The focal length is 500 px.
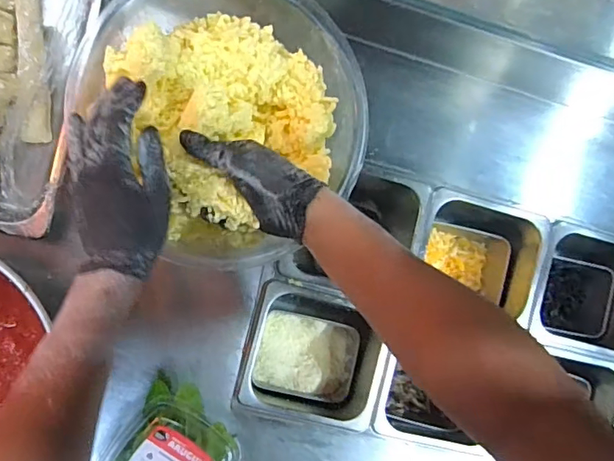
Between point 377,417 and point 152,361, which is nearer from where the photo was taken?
point 152,361

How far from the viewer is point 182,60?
53.4 centimetres

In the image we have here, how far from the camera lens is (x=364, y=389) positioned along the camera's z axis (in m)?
0.646

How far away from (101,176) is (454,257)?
1.737 ft

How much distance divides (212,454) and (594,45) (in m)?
1.597

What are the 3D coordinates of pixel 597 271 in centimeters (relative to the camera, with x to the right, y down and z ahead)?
(40.9, 6.3, 78.8)

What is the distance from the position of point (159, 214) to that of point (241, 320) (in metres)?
0.227

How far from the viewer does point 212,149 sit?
0.467m

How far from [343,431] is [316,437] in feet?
0.112

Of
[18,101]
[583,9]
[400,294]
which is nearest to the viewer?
[400,294]

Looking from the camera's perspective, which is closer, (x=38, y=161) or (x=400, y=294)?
(x=400, y=294)

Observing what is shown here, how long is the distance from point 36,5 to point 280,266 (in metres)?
0.389

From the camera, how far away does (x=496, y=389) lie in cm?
39.8

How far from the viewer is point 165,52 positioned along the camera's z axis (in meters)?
0.513

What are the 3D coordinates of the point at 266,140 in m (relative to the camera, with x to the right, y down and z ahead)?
(-0.051, -0.103, 0.587)

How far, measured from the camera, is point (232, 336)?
597 mm

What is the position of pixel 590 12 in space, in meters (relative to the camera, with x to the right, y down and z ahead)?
(0.774, -0.599, 1.590)

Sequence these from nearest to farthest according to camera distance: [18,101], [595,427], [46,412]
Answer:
[46,412] < [595,427] < [18,101]

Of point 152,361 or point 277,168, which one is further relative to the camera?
point 152,361

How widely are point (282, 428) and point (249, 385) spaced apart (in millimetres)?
66

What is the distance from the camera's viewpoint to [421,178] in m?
0.663

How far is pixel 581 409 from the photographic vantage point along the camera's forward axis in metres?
0.359

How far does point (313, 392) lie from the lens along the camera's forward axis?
65.6cm
